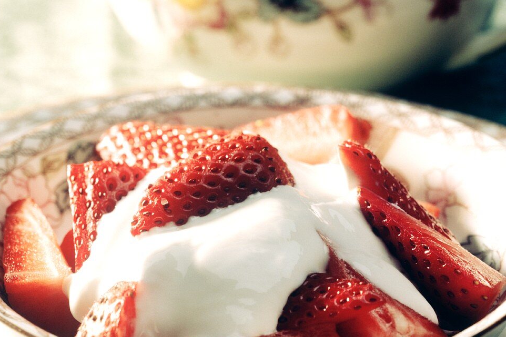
Prompt: How far from the camera would you say the white yogurt is, in centimetres?
Response: Estimated at 20.1 cm.

Prompt: How far from the camera would you say the spot at (x=53, y=261) is, in centimetres?
Response: Estimated at 23.1 cm.

Prompt: How far from the camera would you say the spot at (x=381, y=142) is, in centimetres?
Response: Estimated at 28.0 cm.

Prompt: How far from the camera would you say the spot at (x=268, y=231) is, in centimetres?
Response: Estimated at 20.5 cm.

Prompt: How far from the camera would you say the spot at (x=412, y=306) is, in centimetres?
Response: Estimated at 20.8 cm.

